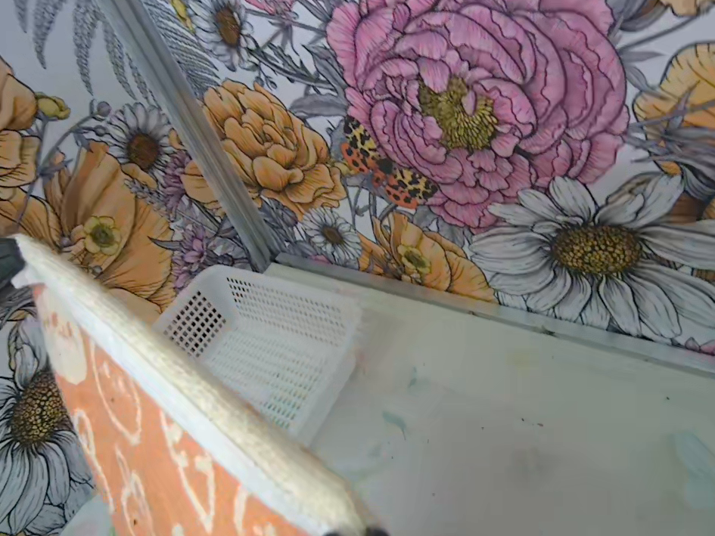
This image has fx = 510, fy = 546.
nearer the camera, the surface at (69, 139) or the surface at (338, 523):
The surface at (338, 523).
sensor-to-surface at (207, 35) distance:
72 centimeters.
excess range of the surface at (203, 303) relative to the surface at (93, 91):
14 centimeters.
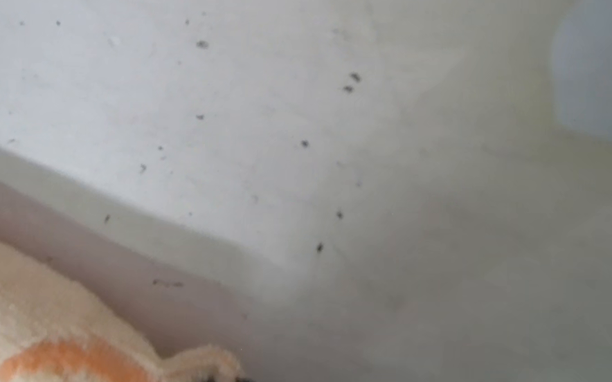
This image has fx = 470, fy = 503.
sensor-to-surface at (85, 264) distance:
10 centimeters.
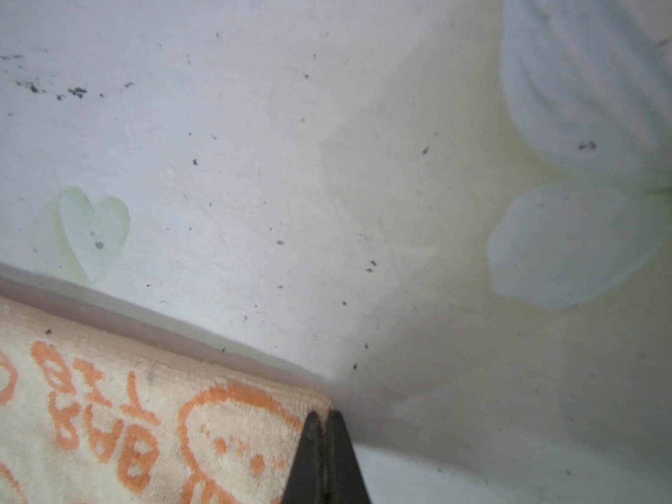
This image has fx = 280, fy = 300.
sensor-to-surface at (476, 465) distance:
9 centimeters.
